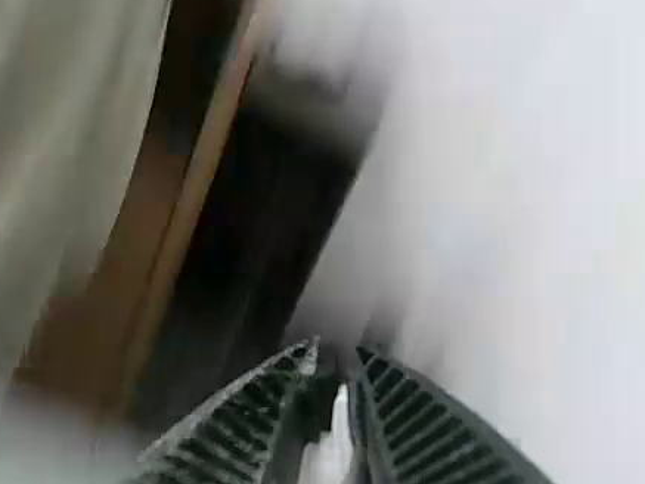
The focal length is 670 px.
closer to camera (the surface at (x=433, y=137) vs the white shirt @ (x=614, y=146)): the white shirt @ (x=614, y=146)
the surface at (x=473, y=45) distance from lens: 0.771 m
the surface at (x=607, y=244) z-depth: 0.601 m
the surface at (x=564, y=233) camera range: 0.648 m
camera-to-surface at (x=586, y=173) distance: 0.628 m
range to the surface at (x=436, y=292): 0.824 m
